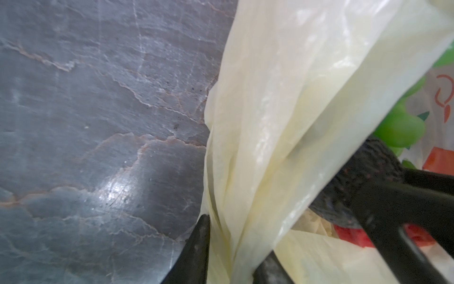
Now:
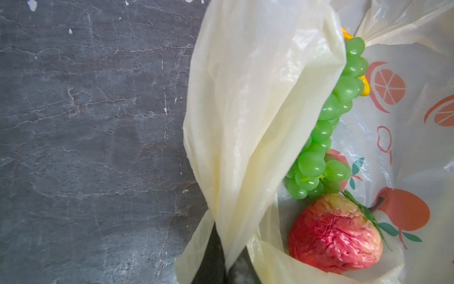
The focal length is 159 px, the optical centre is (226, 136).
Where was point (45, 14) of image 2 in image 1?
out of view
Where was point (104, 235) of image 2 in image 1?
[143, 34]
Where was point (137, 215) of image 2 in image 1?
[187, 29]
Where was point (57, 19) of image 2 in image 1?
out of view
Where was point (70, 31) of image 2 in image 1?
out of view
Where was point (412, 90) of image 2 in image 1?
out of view
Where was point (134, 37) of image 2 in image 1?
out of view
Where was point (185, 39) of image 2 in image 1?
out of view
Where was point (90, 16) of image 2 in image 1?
out of view
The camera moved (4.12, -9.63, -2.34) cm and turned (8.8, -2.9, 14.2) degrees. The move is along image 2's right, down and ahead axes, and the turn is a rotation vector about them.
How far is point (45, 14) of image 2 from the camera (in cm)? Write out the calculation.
Same point in image 1: out of view, so can't triangulate
Depth ≈ 13.4 cm
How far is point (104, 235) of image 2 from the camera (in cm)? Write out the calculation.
Same point in image 1: (143, 34)
Lens distortion: small, but non-square pixels can throw off triangulation
Depth ≈ 12.0 cm
